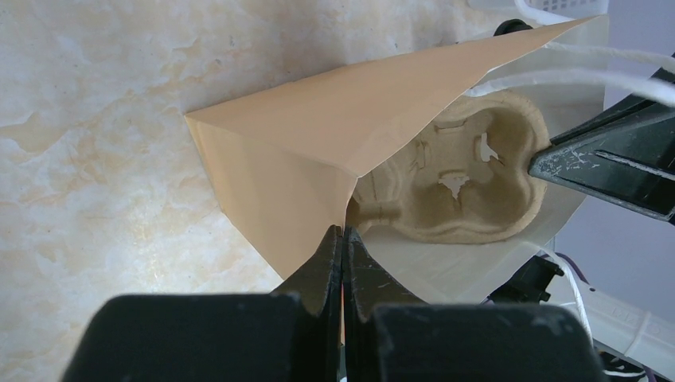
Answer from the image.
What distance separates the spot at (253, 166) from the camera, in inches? I'd estimate 8.2 inches.
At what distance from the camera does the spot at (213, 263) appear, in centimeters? Around 37.8 centimeters.
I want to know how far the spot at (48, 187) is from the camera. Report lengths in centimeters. 28.9 centimeters, roughly.
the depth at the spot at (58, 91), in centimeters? Estimated at 28.3 centimeters.
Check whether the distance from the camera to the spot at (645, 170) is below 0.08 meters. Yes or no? No.
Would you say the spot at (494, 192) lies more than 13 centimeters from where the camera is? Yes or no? Yes.
